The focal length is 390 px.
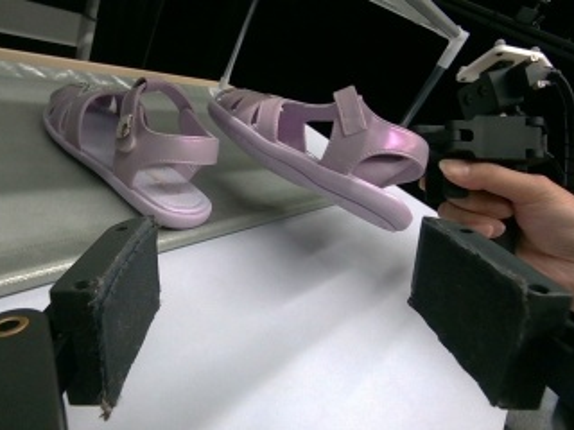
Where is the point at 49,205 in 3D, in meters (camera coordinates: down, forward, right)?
(-0.006, 0.223, -0.144)

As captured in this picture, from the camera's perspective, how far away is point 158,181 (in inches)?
10.39

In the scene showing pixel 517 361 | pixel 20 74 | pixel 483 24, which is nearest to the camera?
pixel 517 361

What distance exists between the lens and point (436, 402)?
0.812 ft

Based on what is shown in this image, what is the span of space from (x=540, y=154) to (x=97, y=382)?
0.298 metres

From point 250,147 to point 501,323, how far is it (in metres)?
0.221

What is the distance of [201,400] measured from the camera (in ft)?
0.575

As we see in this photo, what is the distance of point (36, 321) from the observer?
0.194 ft

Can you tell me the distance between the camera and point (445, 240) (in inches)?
3.77

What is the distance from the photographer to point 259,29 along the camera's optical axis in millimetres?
1489

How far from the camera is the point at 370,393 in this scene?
228 mm

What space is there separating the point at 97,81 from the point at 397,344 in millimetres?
382

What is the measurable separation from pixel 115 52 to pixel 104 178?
155.6cm

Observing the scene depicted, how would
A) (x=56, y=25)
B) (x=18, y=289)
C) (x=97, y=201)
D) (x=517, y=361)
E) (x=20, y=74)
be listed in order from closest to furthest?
(x=517, y=361), (x=18, y=289), (x=97, y=201), (x=20, y=74), (x=56, y=25)

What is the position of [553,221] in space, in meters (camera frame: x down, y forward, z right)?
(0.004, 0.269, 0.173)

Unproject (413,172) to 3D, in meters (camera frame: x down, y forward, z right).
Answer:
(-0.028, 0.267, 0.083)

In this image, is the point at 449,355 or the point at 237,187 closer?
the point at 449,355

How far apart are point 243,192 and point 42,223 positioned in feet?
0.560

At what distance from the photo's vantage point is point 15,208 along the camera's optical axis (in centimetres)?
20.8

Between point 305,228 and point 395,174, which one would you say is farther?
point 305,228

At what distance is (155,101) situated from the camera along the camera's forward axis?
1.403ft

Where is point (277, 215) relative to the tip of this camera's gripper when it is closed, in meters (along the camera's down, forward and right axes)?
(-0.007, 0.224, -0.009)

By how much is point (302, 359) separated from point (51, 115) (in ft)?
0.818

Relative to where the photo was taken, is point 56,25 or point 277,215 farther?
point 56,25

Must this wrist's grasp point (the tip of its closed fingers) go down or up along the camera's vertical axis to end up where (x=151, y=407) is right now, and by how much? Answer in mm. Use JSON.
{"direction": "down", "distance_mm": 75}

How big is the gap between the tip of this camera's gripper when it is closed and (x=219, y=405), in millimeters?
107

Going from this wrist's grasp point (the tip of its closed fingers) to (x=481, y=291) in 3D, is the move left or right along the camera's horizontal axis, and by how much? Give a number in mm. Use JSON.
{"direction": "right", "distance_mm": 41}
